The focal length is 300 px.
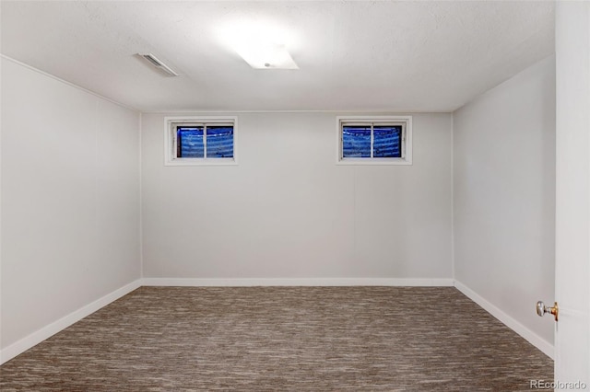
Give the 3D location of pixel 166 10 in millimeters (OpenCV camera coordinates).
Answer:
(-720, -1040, 1675)

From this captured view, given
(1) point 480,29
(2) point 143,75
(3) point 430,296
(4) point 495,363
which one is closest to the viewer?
(1) point 480,29

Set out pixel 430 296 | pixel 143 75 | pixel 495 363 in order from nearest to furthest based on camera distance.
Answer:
1. pixel 495 363
2. pixel 143 75
3. pixel 430 296

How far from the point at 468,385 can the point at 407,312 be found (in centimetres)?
119

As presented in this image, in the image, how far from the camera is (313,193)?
13.4ft

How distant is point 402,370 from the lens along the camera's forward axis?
216cm

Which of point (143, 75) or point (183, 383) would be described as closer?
point (183, 383)

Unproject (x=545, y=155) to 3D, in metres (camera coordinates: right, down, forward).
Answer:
(1.95, -0.31, 2.33)

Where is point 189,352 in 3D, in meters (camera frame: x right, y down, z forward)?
(-0.85, 1.27, 2.41)

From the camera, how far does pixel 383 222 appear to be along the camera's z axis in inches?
160

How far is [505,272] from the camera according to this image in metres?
2.88

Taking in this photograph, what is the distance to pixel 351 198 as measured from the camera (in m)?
4.07

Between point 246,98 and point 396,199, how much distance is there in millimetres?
2343

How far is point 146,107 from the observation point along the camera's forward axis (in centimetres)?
381

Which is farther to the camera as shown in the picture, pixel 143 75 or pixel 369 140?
pixel 369 140

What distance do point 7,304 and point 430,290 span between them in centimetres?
429

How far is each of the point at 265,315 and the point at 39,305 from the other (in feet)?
6.51

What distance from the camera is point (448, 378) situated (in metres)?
2.06

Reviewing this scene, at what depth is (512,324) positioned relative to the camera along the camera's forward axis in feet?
9.07

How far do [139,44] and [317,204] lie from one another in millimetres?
2709

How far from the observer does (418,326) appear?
2.86 meters

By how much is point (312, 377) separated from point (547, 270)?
6.48 feet

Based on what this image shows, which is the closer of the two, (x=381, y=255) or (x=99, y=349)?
(x=99, y=349)
